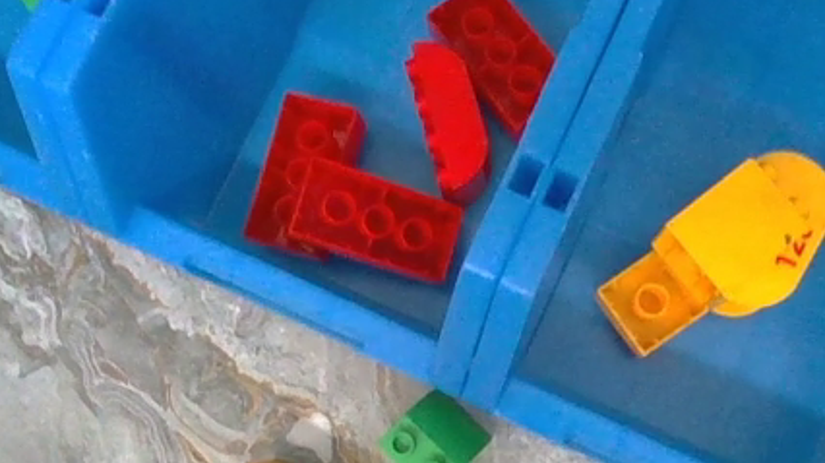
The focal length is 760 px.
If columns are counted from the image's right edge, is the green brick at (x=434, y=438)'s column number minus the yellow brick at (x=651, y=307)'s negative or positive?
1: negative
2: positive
2
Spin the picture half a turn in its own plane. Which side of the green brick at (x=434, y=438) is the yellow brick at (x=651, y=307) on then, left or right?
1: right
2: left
2
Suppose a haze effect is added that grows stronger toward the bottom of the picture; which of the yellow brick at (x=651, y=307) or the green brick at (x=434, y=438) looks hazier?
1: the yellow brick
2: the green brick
2
